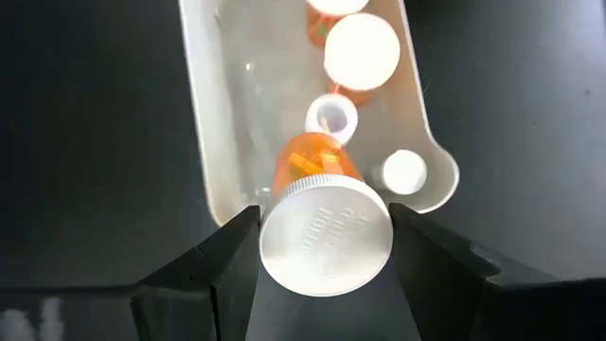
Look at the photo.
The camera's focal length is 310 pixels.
Q1. What's the depth to the point at (x=541, y=110)?
A1. About 253 mm

Q2. For this image, determine the depth of the point at (x=539, y=209).
A2. About 248 mm

Q3. What's the z-distance of the point at (x=519, y=164) from the camera?
A3. About 250 mm

Q4. how far away is the point at (x=231, y=17) from the camera in this shot
A4. About 255 mm

Q5. What's the distance from my viewpoint to the point at (x=18, y=244)?
A5. About 244 mm

